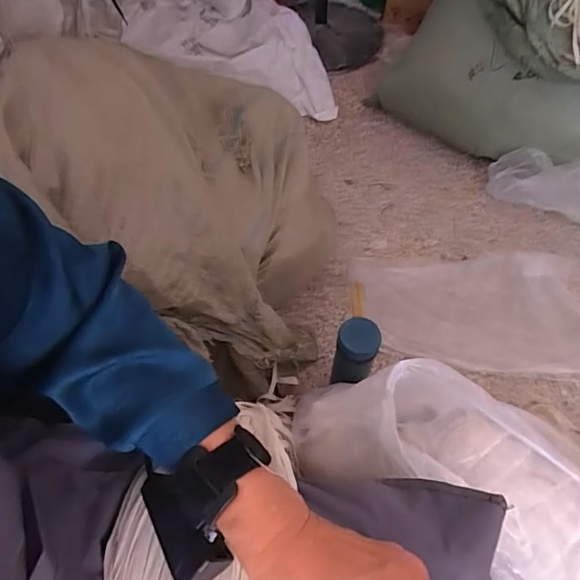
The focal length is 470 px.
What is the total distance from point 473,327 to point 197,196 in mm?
586

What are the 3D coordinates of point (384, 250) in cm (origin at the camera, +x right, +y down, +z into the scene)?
(20.9, -8.7, 103.9)

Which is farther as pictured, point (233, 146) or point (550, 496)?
point (233, 146)

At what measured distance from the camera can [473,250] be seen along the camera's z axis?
40.88 inches

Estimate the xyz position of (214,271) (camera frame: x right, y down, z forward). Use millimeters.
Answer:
(-105, -26, 650)

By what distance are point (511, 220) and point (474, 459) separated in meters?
0.751

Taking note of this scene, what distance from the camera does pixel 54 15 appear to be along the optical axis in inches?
30.84

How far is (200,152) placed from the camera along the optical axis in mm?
671

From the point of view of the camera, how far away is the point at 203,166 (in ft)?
2.202

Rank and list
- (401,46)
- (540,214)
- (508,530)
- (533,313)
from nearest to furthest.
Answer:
(508,530), (533,313), (540,214), (401,46)

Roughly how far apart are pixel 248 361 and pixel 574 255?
757 mm

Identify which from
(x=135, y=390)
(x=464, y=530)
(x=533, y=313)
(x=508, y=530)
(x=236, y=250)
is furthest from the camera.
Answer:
(x=533, y=313)

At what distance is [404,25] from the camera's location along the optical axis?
1.293 m

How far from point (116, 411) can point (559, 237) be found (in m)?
1.056

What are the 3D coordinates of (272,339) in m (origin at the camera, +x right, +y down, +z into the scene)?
(-0.029, 0.078, 0.736)

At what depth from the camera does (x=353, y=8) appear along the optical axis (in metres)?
1.419

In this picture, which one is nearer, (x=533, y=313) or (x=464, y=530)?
(x=464, y=530)

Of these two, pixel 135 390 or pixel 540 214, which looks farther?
pixel 540 214

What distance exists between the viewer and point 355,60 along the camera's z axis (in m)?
1.358

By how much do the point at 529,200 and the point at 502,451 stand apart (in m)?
0.753

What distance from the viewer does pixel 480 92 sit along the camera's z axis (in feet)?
3.410

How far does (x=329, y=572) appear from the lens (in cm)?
23.9

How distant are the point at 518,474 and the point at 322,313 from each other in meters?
0.548
